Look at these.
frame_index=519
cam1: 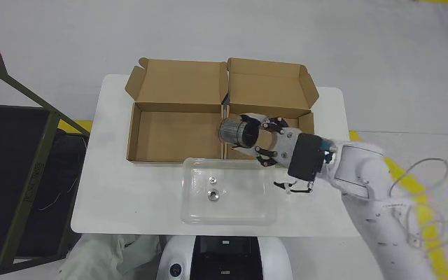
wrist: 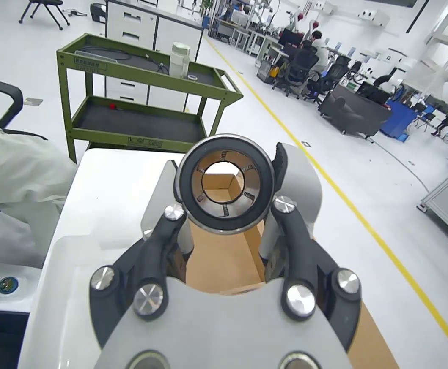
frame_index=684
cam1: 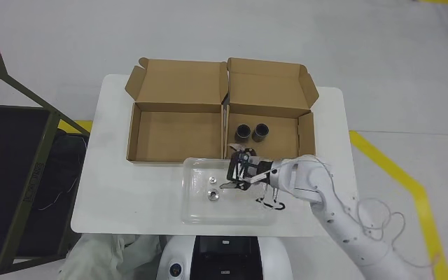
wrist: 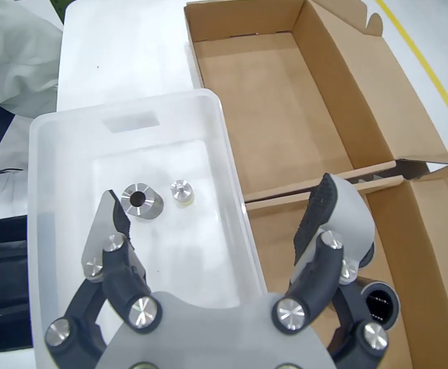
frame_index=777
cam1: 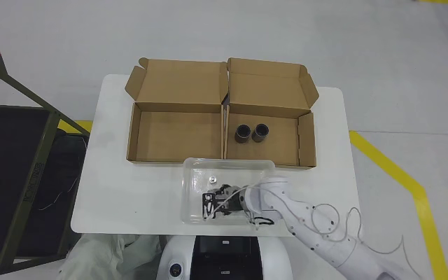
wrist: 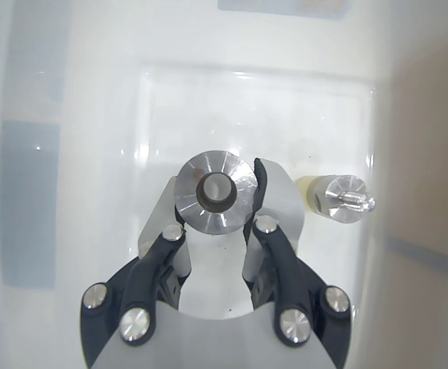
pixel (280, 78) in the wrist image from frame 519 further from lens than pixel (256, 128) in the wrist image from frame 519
yes

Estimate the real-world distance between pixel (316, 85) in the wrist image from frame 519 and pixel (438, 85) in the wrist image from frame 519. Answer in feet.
13.5 feet

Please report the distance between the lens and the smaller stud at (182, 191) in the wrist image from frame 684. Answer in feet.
0.8 feet

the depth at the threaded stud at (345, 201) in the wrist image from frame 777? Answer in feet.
0.3 feet

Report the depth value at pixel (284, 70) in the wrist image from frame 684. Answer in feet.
1.1 feet

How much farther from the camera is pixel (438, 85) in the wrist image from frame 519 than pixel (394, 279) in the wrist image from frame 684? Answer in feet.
14.9 feet

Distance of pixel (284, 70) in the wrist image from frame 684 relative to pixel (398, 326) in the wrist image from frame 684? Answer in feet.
1.4 feet

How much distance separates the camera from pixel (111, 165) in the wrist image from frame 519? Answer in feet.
2.1 feet

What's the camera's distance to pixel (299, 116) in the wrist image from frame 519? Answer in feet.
10.9 feet

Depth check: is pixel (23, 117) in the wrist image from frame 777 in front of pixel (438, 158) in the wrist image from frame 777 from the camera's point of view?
no

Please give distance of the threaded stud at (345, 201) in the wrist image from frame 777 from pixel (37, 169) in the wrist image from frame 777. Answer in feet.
0.6 feet

